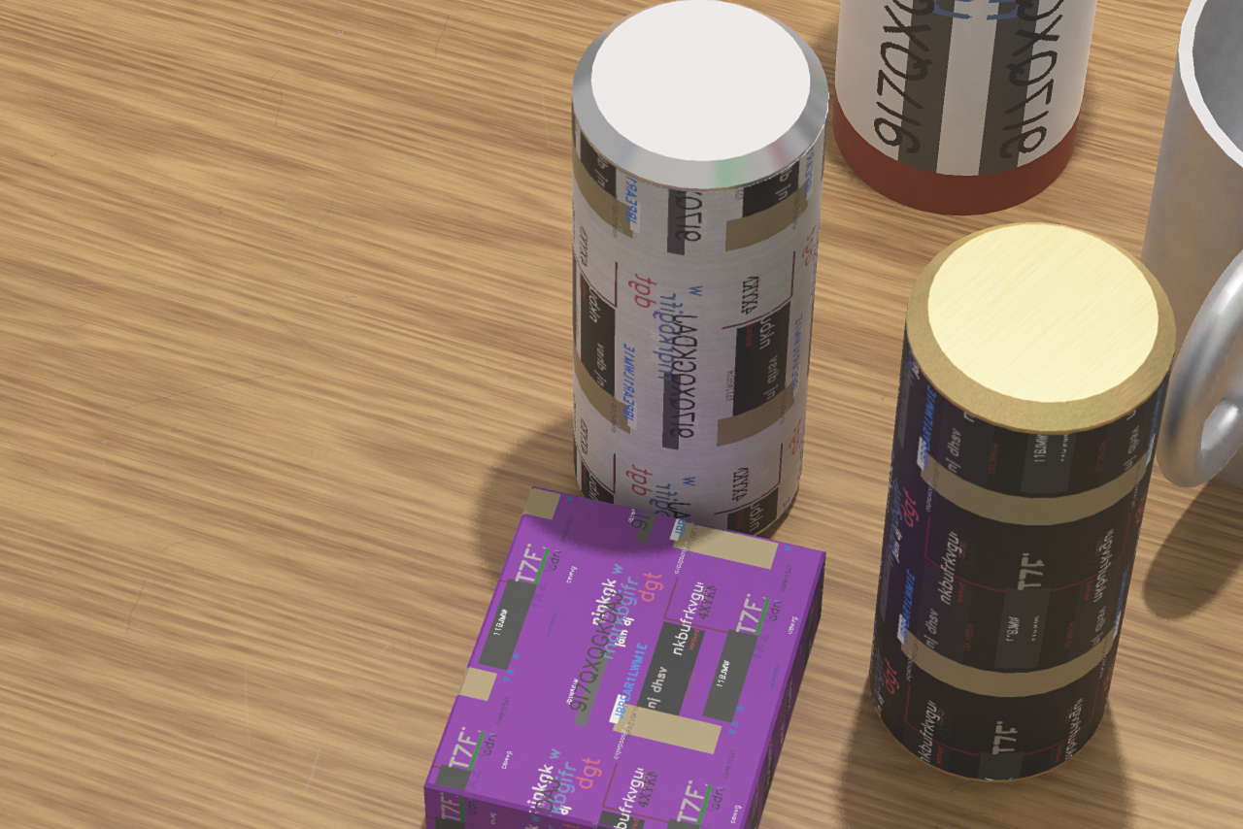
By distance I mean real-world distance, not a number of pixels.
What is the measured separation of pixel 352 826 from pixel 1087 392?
7.87 inches

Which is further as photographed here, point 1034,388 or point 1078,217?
point 1078,217

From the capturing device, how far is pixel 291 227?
0.938 meters

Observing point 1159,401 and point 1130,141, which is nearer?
point 1159,401

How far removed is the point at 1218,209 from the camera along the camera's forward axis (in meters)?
0.833

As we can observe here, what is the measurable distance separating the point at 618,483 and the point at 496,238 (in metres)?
0.099

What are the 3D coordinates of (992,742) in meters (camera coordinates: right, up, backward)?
(0.080, -0.070, -0.823)

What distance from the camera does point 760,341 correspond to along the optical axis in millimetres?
819

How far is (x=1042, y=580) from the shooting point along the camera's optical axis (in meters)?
0.776

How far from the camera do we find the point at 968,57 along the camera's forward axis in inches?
35.31

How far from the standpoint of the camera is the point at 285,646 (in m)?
0.862

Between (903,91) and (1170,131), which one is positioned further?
(903,91)

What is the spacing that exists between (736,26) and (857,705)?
0.159 meters

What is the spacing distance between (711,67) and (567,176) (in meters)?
0.163

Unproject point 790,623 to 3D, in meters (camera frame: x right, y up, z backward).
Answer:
(0.037, -0.046, -0.834)

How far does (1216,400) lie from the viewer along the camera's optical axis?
87.5cm

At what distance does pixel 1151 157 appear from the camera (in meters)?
0.954
